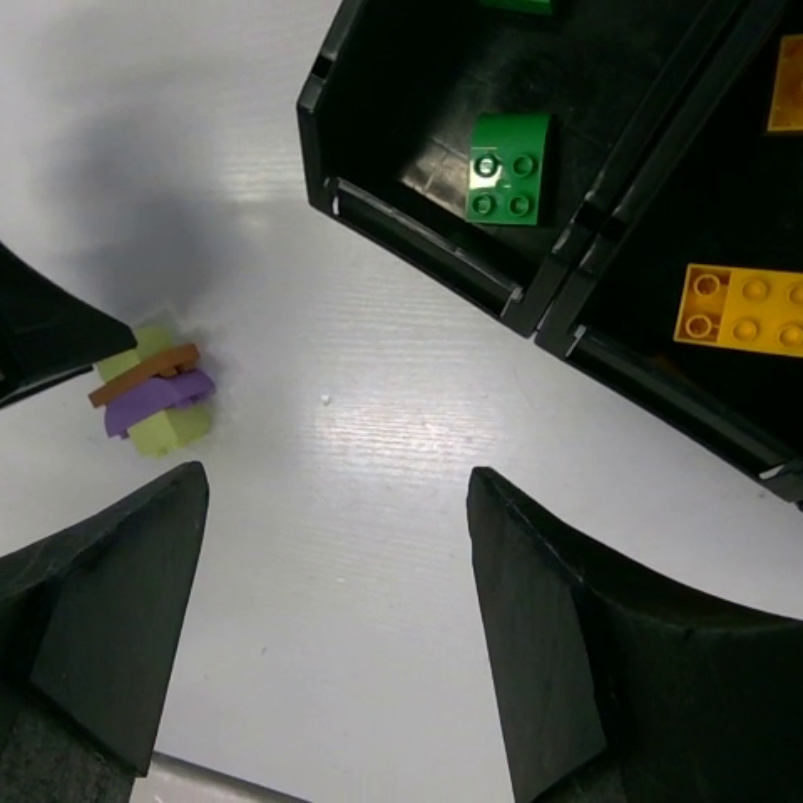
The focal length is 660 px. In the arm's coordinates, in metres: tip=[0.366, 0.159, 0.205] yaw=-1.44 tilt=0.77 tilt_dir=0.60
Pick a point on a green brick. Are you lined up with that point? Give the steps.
Green brick: pixel (506, 141)
Going straight down, the gripper lands at: (507, 365)
Gap right in the image ≈ 0.000 m
Gap up in the image ≈ 0.099 m
Image right, in the arm's axes = (cos(yaw), sin(yaw)) = (cos(-1.44), sin(-1.44)) = (0.130, -0.991)
Image up, in the arm's axes = (-sin(yaw), cos(yaw)) = (0.991, 0.130)
Move = gap right * image right + gap up * image up = 0.000 * (0.130, -0.991) + 0.099 * (0.991, 0.130) = (0.098, 0.013) m
Goal = tip + move = (0.366, 0.159) + (0.098, 0.013) = (0.464, 0.172) m
Length of the move = sqrt(0.098^2 + 0.013^2) = 0.099 m
Lined up (within 0.02 m)? 0.099 >= 0.02, so no
